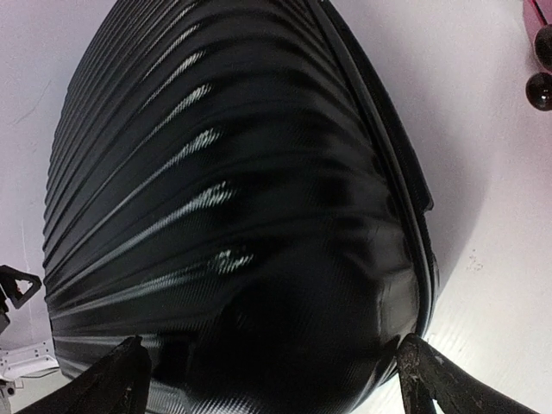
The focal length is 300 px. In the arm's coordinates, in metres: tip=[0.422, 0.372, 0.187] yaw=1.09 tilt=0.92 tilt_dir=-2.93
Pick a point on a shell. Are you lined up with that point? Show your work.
Shell: at (233, 215)
Where the gripper would land if lowered vertically: (270, 356)
Error right in the picture ≈ 0.000 m
Error up in the picture ≈ 0.047 m
Picture right, in the arm's axes = (cos(yaw), sin(yaw)) = (cos(1.09), sin(1.09)) = (0.462, 0.887)
Picture up, in the arm's axes = (-sin(yaw), cos(yaw)) = (-0.887, 0.462)
Move = error right × picture right + error up × picture up = 0.000 × (0.462, 0.887) + 0.047 × (-0.887, 0.462) = (-0.042, 0.022) m
Target = tip + move = (0.422, 0.372) + (-0.042, 0.022) = (0.380, 0.394) m
Length of the move = √((-0.042)² + 0.022²) = 0.047 m
Lined up (within 0.02 m)? 0.047 ≥ 0.02, so no
